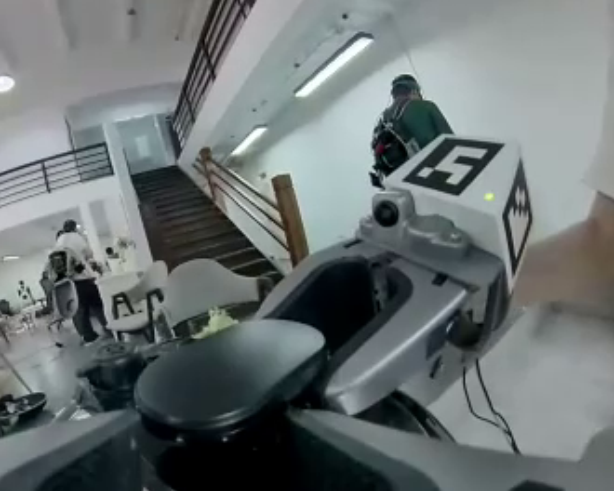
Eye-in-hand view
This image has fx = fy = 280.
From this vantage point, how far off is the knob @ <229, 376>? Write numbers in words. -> Ten centimetres
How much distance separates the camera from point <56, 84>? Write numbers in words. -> Four hundred ten centimetres
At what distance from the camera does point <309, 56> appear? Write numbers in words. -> Three hundred seven centimetres
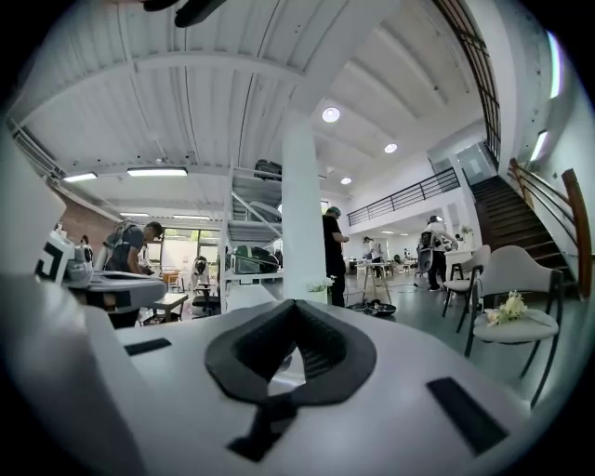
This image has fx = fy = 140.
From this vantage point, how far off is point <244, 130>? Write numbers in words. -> One hundred sixty-eight centimetres
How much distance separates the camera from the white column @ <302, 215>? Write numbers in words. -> Ninety-eight centimetres
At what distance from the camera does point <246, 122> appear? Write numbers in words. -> One hundred fifty-five centimetres
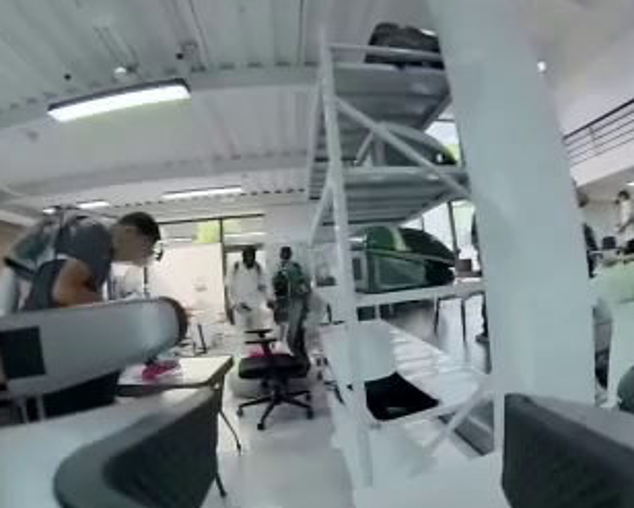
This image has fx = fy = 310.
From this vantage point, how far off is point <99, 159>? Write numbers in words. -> Three hundred sixty-six centimetres
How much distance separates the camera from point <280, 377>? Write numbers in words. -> Two hundred forty-five centimetres
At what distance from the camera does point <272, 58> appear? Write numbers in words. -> Two hundred thirty-one centimetres
